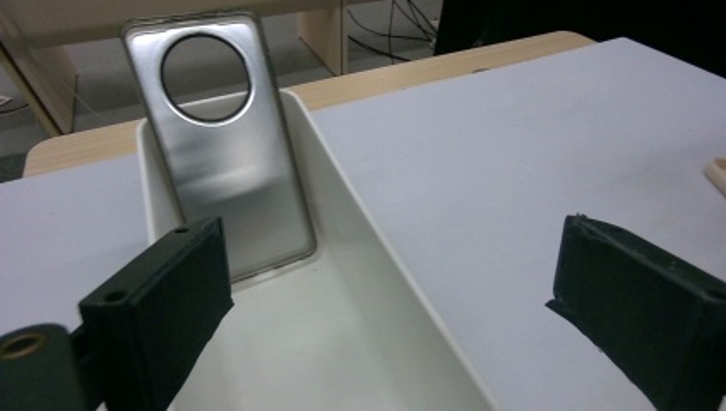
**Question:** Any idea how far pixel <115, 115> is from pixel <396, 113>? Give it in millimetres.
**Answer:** The distance is about 1598 mm.

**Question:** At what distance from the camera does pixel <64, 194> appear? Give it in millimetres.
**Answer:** Pixel <64, 194> sits about 308 mm away.

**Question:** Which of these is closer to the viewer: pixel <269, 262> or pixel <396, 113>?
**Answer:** That would be pixel <269, 262>.

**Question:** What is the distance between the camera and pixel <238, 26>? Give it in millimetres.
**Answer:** It's 227 mm away.

